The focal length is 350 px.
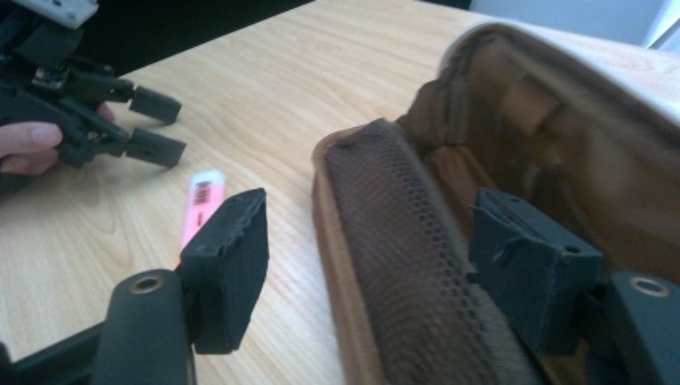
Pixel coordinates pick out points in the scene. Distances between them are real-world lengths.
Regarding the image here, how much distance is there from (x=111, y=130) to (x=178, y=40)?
0.369 m

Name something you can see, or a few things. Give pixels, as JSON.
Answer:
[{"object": "mesh pocket", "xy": [401, 233]}]

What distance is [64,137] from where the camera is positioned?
236mm

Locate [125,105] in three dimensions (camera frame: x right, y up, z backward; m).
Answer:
(-0.230, 0.094, -0.372)

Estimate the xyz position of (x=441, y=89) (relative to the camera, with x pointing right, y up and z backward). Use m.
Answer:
(0.066, 0.067, -0.225)

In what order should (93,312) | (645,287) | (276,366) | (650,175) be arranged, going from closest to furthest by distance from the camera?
1. (645,287)
2. (650,175)
3. (276,366)
4. (93,312)

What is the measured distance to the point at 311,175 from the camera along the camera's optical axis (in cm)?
27.0

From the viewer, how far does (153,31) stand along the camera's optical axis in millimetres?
533

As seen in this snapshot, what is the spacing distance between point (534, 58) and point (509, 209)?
0.325 ft

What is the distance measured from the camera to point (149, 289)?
0.064 metres

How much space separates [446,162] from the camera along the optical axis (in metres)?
0.249

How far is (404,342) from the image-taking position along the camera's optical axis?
0.430 ft

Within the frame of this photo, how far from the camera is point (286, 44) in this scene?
0.458m

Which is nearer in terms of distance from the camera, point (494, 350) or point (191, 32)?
point (494, 350)

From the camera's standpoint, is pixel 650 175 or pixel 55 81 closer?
pixel 650 175

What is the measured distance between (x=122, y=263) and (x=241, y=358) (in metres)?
0.111

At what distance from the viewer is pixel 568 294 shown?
0.224ft

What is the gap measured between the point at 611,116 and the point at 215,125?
30.4 centimetres
